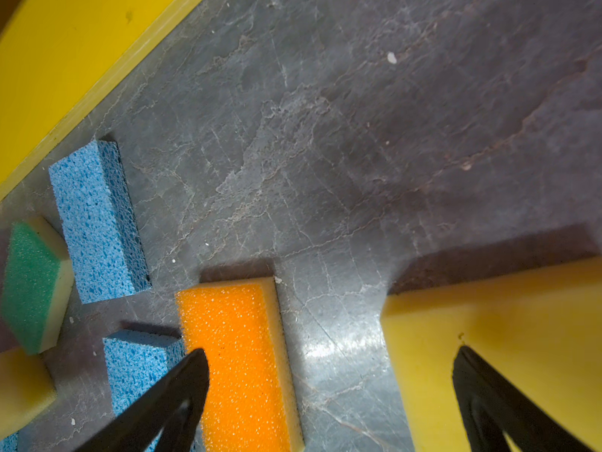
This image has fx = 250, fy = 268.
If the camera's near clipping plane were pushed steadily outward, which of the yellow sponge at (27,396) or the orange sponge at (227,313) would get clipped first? The orange sponge.
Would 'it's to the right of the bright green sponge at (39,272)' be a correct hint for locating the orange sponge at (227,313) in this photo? Yes.
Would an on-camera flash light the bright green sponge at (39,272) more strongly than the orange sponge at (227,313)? No.
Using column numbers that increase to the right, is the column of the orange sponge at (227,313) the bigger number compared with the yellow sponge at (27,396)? Yes.
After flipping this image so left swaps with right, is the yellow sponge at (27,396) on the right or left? Right.
